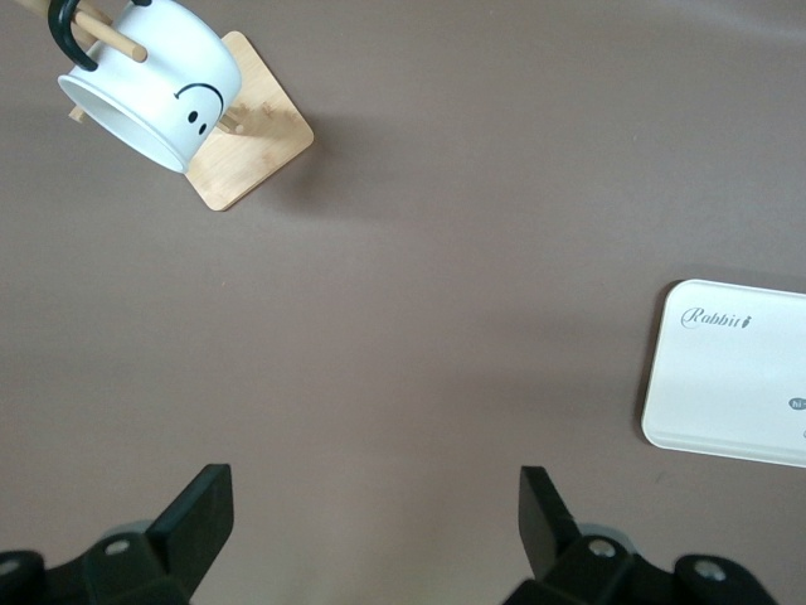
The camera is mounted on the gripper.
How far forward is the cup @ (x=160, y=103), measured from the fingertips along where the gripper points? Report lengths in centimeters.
About 17.3 cm
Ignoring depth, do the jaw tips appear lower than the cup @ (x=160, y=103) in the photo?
Yes
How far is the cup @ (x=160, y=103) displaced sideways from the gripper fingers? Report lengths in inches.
Left 6.0 in
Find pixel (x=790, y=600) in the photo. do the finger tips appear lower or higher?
Higher
